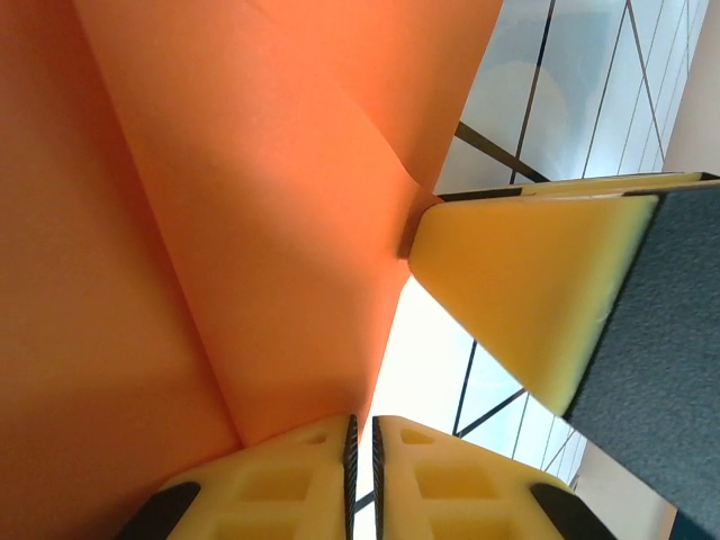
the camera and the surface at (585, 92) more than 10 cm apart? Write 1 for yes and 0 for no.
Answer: 1
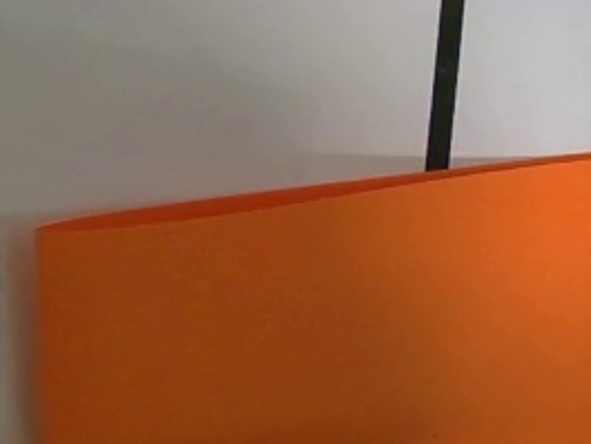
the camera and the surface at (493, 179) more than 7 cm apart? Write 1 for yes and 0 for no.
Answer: 1
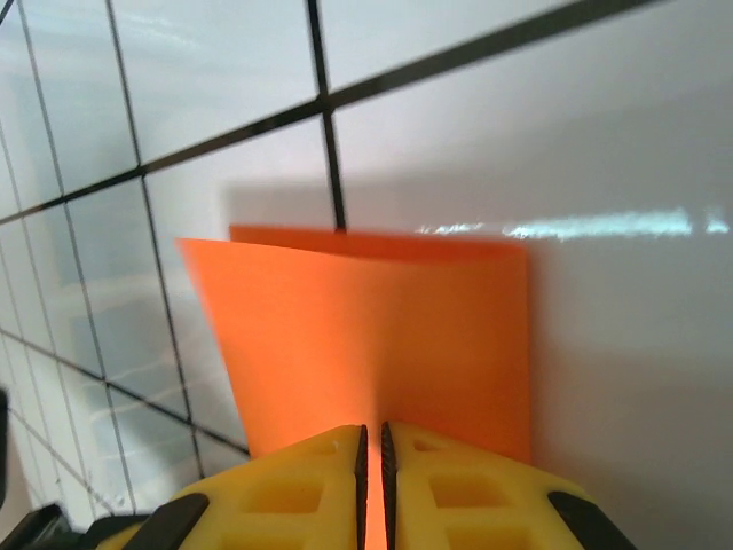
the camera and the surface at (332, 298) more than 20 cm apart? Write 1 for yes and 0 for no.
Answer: 0
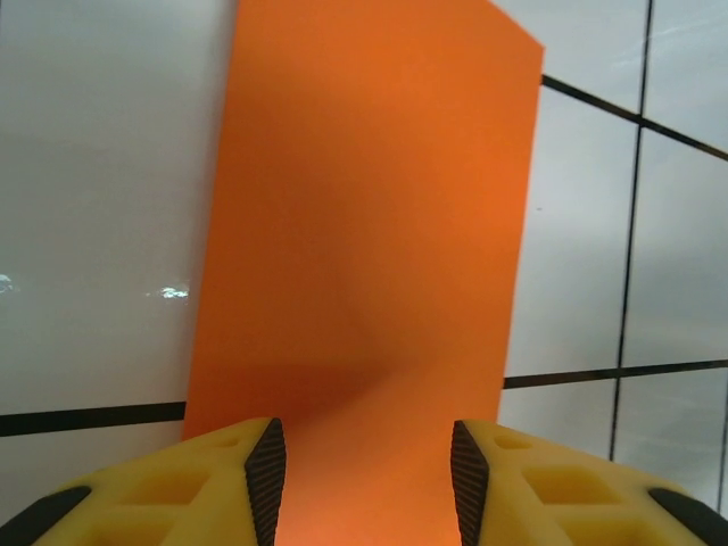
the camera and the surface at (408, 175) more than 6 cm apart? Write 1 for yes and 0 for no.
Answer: 1
